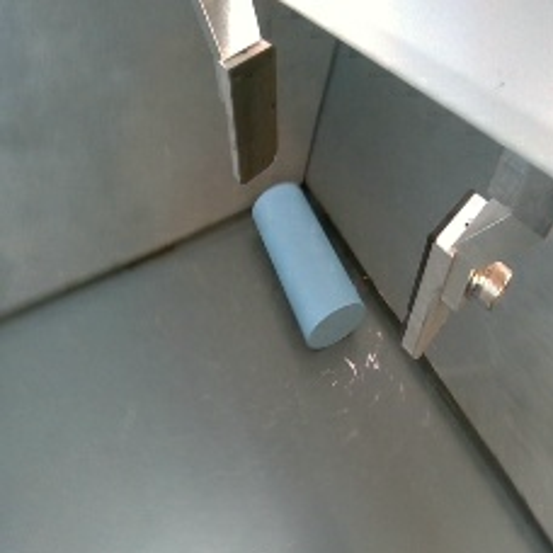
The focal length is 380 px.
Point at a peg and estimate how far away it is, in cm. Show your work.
Pixel: (306, 263)
Endpoints: (276, 276), (332, 252)
Apparent size = √((332 - 276)² + (276 - 252)²) = 61 px
Physical size ≈ 4.1 cm
Depth = focal length × physical size / apparent size = 380 × 4.1 / 61 = 25.5 cm
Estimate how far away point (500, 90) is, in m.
0.066
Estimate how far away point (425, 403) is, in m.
0.243
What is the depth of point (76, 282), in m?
0.266
